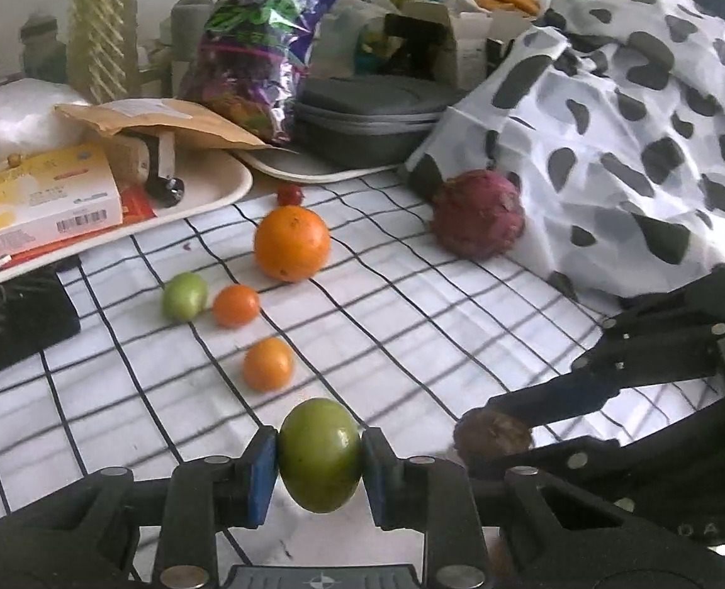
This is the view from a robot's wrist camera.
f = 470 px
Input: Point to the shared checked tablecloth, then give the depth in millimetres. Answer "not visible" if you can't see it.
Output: (387, 314), 318mm
